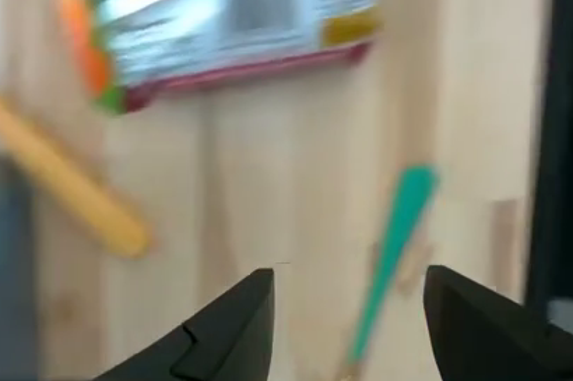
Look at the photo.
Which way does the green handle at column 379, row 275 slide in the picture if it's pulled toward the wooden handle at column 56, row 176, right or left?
left

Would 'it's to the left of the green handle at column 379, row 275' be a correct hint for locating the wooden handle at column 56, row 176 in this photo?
yes

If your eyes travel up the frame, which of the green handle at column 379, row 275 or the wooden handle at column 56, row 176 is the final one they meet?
the wooden handle

